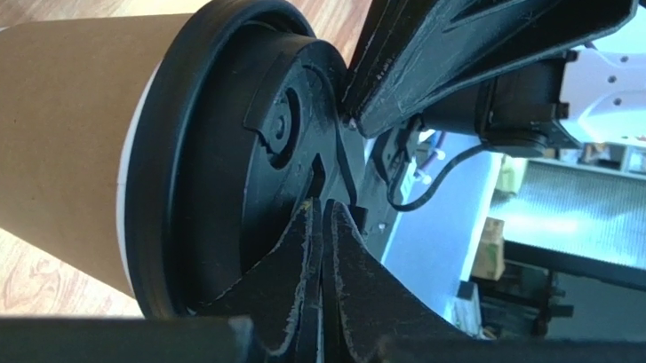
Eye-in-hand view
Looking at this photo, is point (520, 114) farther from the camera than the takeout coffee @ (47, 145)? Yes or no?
Yes
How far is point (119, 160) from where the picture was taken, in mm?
Approximately 115 mm
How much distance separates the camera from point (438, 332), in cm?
Approximately 7.8 cm
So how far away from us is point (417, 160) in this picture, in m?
Approximately 0.592 m
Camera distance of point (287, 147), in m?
Approximately 0.131 m
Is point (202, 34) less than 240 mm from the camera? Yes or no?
Yes
